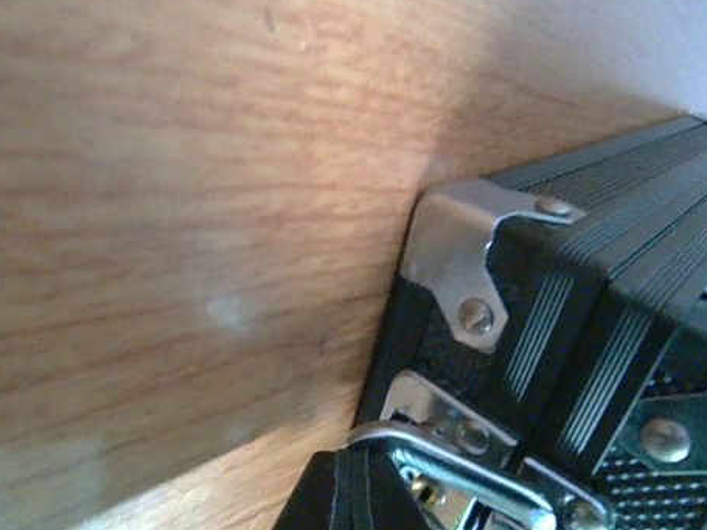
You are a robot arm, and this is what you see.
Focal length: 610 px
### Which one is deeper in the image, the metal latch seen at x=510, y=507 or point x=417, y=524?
Farther: the metal latch seen at x=510, y=507

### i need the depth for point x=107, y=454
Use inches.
2.8 inches or so.

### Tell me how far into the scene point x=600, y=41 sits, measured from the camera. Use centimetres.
I'd estimate 13.2 centimetres.

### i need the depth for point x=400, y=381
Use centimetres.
It's 10.7 centimetres away.

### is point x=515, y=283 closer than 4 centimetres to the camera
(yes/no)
no

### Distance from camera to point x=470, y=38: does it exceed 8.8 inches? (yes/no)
no

